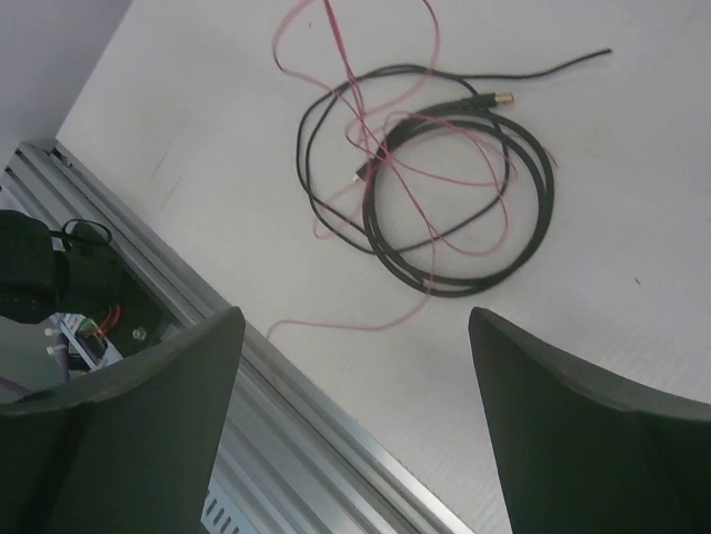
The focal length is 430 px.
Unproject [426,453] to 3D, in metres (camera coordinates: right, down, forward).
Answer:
(0.051, 0.133, 0.319)

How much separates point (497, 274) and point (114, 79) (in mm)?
547

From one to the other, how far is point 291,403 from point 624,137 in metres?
0.329

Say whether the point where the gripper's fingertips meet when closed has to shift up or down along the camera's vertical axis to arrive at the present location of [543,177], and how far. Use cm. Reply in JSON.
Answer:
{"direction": "up", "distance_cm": 8.9}

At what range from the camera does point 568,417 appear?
3.19 inches

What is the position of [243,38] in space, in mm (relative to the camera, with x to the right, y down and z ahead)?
(-125, -258, 473)

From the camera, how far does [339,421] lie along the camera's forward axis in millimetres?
352

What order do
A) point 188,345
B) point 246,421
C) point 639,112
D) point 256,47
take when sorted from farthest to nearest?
point 256,47 → point 246,421 → point 639,112 → point 188,345

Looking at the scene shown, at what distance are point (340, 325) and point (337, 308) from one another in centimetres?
1.5

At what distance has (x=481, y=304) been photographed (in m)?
0.321

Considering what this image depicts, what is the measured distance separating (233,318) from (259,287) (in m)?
0.268

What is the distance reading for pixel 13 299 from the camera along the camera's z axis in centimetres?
36.6

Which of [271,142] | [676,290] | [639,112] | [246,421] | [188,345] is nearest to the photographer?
[188,345]

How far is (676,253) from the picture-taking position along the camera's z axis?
0.278m

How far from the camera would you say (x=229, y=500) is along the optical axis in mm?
377

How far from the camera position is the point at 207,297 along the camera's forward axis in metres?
0.430

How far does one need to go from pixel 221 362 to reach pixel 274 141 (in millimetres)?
341

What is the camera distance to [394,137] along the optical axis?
367mm

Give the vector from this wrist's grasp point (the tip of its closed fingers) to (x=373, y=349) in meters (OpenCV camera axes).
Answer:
(0.015, 0.044, 0.200)

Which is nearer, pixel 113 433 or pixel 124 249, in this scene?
pixel 113 433

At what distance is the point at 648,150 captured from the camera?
0.295m

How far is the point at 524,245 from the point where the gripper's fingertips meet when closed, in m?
0.211

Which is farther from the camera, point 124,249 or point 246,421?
point 124,249

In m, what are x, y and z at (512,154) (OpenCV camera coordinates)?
(0.120, -0.091, 0.331)

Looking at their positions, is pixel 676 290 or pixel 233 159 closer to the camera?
pixel 676 290

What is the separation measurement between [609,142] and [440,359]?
0.197 metres

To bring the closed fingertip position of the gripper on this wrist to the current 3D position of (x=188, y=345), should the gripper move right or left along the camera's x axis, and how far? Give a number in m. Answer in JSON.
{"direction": "left", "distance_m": 0.041}
